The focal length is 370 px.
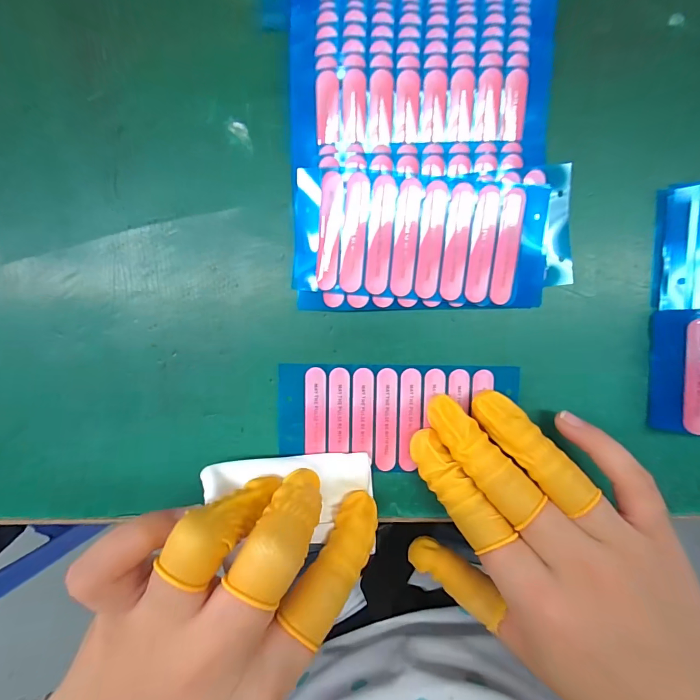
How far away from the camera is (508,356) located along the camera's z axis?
0.607ft

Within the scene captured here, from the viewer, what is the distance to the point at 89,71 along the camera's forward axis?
0.564 feet

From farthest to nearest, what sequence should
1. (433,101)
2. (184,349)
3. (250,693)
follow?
1. (184,349)
2. (433,101)
3. (250,693)

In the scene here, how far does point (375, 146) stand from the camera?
0.549 ft

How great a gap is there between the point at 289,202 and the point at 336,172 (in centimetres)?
2.7

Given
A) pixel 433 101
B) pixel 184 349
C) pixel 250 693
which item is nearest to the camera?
pixel 250 693

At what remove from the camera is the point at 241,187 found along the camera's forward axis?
179 millimetres

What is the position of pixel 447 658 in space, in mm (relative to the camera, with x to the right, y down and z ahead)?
(63, 200, 242)

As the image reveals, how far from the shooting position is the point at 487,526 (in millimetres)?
162

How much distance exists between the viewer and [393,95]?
0.163 metres

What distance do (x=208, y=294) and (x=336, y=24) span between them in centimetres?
13.0

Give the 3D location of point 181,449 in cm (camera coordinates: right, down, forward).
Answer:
(-8.5, 5.0, 18.8)

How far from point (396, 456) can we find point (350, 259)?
9.9 cm

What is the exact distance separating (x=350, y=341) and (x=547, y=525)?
117 mm

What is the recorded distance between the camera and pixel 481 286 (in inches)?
6.88

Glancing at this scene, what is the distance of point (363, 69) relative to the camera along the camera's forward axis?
0.522 feet

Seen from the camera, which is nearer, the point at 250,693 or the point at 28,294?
the point at 250,693

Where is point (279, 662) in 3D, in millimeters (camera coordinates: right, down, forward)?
(-24, 107, 128)

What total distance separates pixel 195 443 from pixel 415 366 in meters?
0.117

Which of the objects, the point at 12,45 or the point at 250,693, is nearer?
the point at 250,693

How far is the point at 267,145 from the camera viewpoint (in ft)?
0.578

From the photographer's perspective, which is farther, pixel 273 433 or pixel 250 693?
pixel 273 433

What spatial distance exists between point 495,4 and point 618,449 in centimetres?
19.7
